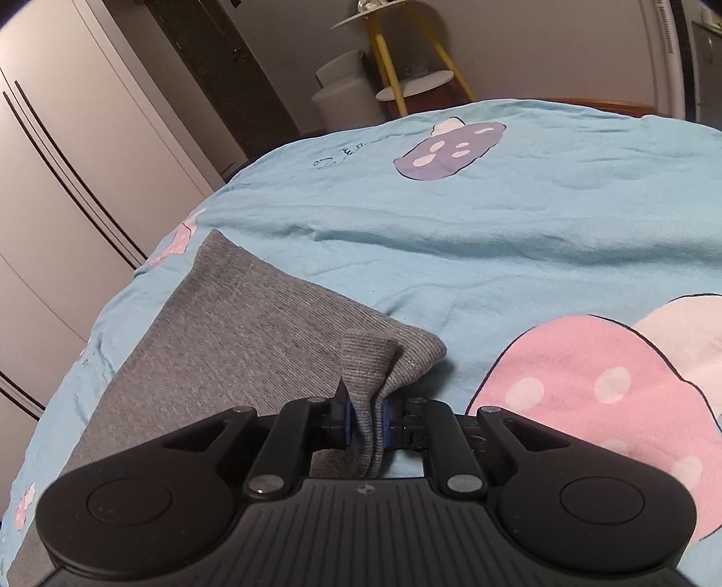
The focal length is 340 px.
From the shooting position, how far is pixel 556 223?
0.133m

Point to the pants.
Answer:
[234,317]

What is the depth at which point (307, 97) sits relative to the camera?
6.992 feet

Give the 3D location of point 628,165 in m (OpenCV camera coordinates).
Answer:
(0.150, -0.081, 0.138)

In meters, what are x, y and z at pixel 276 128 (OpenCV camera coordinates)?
(-0.785, -1.528, 2.537)

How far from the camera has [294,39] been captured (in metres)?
1.710

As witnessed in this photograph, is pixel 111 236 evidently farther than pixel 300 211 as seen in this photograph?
Yes

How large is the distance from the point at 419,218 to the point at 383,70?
174.9cm

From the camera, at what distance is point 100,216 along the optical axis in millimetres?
1050

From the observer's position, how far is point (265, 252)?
27.4cm

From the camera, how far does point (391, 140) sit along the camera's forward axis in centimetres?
29.2

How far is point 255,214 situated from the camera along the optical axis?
0.307 metres

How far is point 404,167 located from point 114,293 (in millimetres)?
1470

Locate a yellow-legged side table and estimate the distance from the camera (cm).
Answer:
(388,66), 120.9 cm

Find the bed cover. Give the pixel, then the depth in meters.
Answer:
(451, 225), 0.172 meters

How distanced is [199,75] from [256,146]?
970mm

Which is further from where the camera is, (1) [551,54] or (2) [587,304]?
(1) [551,54]

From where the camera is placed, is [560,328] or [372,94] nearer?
[560,328]

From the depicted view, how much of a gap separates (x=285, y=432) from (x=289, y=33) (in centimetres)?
251.7

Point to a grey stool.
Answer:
(342, 90)

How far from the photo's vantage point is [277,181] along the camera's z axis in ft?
1.266
